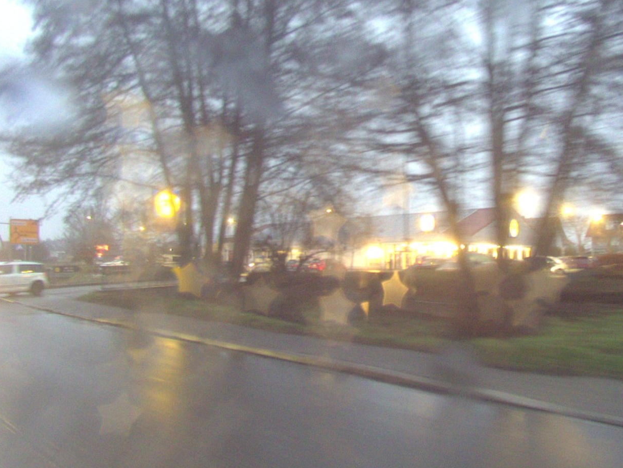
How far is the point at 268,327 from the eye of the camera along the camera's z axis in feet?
36.4

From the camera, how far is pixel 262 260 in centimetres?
2731

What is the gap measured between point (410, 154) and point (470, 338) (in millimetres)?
4302

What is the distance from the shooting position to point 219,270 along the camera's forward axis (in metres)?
19.1

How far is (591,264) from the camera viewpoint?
14.4 m

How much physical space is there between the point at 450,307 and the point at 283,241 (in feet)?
46.8

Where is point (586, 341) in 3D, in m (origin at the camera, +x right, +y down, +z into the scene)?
(4.32, 1.63, 7.54)

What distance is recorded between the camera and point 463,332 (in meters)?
11.6

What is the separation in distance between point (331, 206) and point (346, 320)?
25.4 feet

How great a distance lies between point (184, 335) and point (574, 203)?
27.1 ft

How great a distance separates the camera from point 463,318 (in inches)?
465

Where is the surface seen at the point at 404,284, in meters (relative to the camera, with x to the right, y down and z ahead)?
(3.12, 1.62, 16.73)

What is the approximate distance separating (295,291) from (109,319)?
9.47m

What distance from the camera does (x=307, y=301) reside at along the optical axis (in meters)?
20.5

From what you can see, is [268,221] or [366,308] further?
[268,221]

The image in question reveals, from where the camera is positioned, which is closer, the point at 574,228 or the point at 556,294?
the point at 574,228

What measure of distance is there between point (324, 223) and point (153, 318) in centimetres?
993

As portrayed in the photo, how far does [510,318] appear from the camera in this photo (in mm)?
10701

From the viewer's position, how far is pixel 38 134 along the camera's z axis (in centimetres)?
1509

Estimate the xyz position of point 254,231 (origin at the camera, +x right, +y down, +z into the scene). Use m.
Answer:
(-1.90, -0.07, 17.80)

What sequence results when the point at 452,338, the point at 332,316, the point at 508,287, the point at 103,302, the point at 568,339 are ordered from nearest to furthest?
the point at 568,339
the point at 508,287
the point at 452,338
the point at 332,316
the point at 103,302

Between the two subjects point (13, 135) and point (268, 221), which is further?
point (268, 221)

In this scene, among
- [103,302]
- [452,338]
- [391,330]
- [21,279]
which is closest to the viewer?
[452,338]
